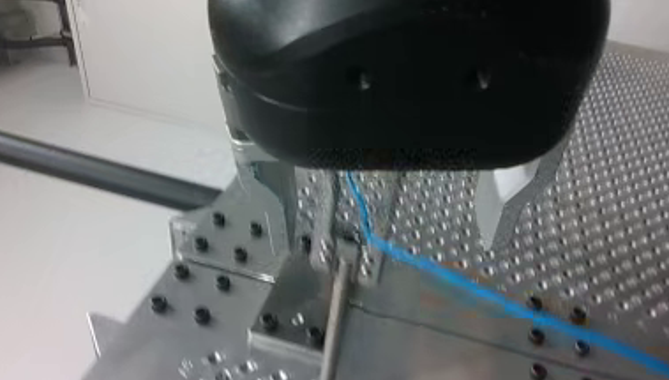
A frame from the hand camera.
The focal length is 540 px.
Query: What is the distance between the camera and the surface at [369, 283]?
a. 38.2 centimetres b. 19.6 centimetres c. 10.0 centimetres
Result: a
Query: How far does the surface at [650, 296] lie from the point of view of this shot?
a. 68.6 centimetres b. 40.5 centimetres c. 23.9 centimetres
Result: b
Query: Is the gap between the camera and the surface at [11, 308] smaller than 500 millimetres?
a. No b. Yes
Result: a
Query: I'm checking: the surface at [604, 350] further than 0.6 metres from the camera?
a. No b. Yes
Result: a
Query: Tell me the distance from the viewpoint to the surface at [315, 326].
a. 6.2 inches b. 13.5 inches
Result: b
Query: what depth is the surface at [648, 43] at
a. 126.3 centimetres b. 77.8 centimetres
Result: a
